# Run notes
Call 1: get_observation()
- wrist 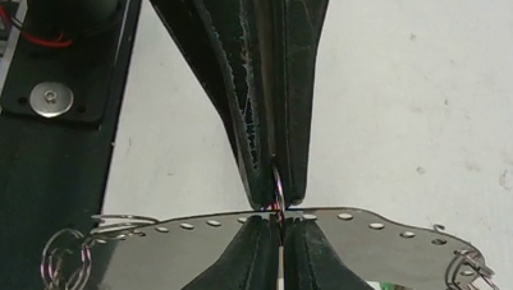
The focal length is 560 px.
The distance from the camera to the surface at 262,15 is 125 mm.
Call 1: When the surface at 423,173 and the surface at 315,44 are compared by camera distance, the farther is the surface at 423,173.
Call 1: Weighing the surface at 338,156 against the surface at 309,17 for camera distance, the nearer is the surface at 309,17.
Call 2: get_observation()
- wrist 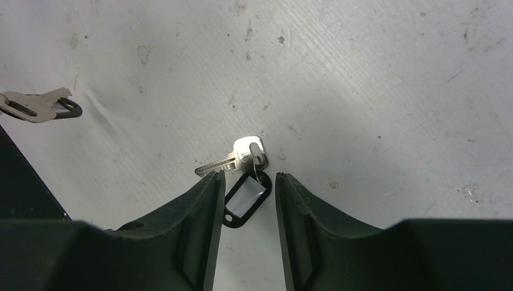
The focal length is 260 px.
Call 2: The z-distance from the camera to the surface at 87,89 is 196 mm.
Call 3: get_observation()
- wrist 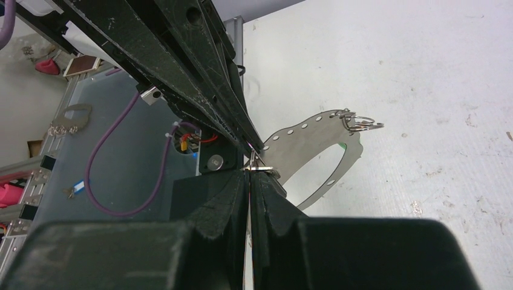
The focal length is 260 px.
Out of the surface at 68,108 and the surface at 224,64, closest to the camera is the surface at 224,64.
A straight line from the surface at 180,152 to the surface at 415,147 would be 383 mm long.
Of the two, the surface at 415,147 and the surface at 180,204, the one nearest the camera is the surface at 415,147.
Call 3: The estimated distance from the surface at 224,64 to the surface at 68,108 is 775 mm.
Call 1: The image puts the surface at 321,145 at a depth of 441 mm.
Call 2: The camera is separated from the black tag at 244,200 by 180 mm.
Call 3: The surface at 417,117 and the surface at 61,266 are 416 mm apart.
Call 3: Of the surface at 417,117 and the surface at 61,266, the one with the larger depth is the surface at 417,117.
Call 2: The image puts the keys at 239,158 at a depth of 175 mm.
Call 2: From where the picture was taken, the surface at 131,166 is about 197 mm away.
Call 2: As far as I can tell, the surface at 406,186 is 154 mm from the camera.
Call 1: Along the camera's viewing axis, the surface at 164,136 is 420 mm out.
